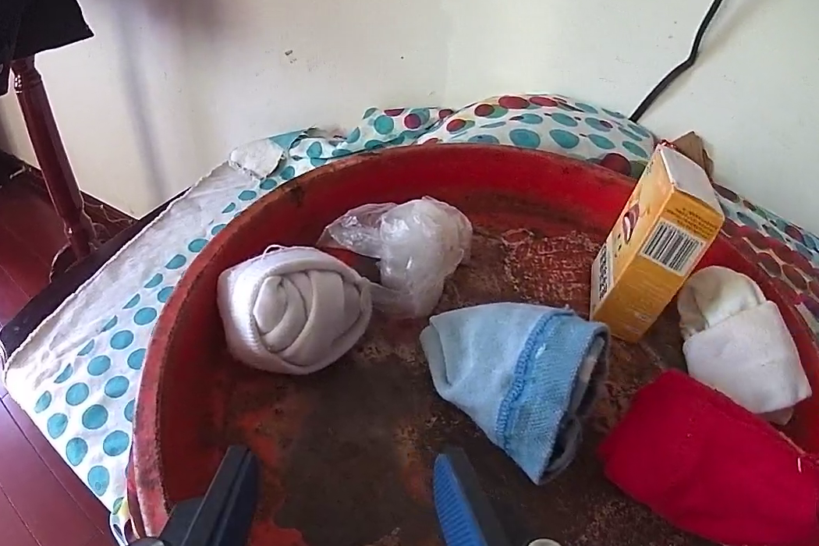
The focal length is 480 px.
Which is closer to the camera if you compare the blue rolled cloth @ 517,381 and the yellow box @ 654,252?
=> The blue rolled cloth is nearer the lens.
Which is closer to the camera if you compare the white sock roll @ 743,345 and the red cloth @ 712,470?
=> The red cloth is nearer the lens.
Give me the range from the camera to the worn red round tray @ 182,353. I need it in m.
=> About 0.173 m from the camera.
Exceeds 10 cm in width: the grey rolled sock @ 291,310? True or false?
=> false
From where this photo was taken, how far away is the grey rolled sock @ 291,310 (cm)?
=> 17.2 cm, roughly.
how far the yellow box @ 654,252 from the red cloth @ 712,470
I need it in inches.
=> Around 3.8 in.
